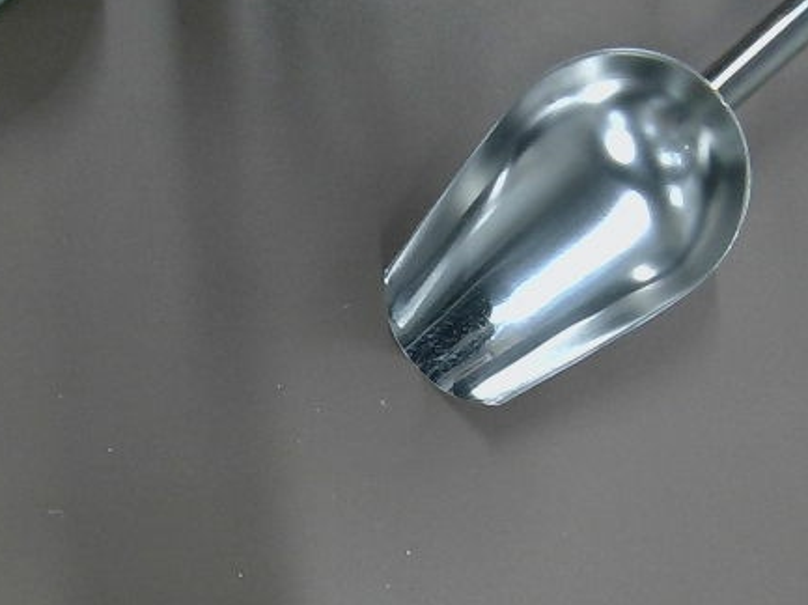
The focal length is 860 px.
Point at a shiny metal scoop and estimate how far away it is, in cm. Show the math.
Pixel: (581, 225)
Opposite edges: (547, 75), (725, 253)
Apparent size = sqrt((725 - 547)^2 + (253 - 75)^2) = 252 px
Actual size ≈ 9.2 cm
Depth = focal length * actual size / apparent size = 860 * 9.2 / 252 = 31.4 cm
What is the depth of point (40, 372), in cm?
35.7
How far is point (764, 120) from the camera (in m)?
0.355
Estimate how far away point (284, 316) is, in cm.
35.6
